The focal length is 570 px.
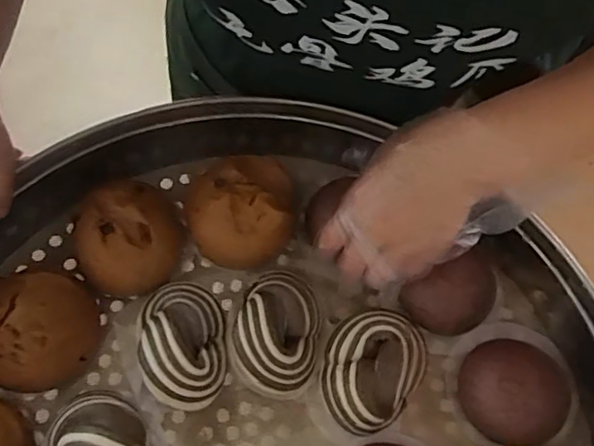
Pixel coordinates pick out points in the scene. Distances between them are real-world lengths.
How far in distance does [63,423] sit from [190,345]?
0.324 ft

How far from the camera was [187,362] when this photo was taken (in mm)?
406

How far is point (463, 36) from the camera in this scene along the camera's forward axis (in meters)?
0.290

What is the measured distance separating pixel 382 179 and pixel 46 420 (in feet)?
0.991

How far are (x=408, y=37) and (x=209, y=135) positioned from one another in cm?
26.0

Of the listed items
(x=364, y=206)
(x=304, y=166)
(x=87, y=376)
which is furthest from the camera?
(x=304, y=166)

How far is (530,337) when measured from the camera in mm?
458

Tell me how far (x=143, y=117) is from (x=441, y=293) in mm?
261

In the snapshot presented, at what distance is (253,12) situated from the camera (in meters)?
0.322

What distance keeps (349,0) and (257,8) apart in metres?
0.064

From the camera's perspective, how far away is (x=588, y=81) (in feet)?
1.098

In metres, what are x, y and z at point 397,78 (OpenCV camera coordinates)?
(0.061, -0.088, 0.352)

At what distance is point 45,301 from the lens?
1.330 feet

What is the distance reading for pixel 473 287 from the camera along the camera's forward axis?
43.9 centimetres

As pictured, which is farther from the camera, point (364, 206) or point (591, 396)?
point (591, 396)

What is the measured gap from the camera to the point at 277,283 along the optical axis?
17.30 inches

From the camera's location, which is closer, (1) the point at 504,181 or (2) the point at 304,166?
(1) the point at 504,181

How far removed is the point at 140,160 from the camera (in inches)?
19.57

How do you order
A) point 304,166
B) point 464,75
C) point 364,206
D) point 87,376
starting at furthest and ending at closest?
point 304,166 → point 87,376 → point 364,206 → point 464,75

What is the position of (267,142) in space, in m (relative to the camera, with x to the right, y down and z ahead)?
(-0.027, -0.071, 0.508)

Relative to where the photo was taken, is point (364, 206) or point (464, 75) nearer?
point (464, 75)

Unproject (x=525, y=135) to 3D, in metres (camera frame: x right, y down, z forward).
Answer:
(0.138, -0.053, 0.353)

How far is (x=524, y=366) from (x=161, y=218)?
0.946 feet
